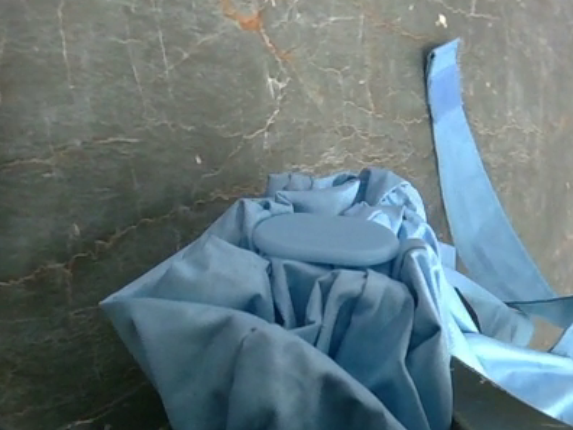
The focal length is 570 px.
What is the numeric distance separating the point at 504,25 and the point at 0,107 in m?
0.300

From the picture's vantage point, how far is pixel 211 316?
0.085 metres

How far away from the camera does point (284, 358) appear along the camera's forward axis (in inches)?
3.05

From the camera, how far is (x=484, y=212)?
0.292 m

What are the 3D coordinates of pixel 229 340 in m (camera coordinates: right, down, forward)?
(-0.008, 0.018, 0.082)

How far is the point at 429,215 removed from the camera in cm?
26.3

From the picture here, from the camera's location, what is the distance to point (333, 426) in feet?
0.246

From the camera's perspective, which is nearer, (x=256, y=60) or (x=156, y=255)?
(x=156, y=255)

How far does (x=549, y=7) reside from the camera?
40.3 cm

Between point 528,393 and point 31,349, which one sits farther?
point 528,393

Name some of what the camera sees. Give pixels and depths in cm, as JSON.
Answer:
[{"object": "blue strap", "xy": [466, 178], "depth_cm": 28.6}, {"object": "cloth", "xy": [321, 395], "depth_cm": 7.6}]

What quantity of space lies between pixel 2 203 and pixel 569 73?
18.10 inches

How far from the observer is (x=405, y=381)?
81 millimetres

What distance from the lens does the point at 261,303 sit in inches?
3.49

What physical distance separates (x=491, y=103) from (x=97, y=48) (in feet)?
0.817

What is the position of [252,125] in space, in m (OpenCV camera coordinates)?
(-0.010, -0.026, 0.171)

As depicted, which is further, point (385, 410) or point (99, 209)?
point (99, 209)

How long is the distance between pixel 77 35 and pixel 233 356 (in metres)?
0.085
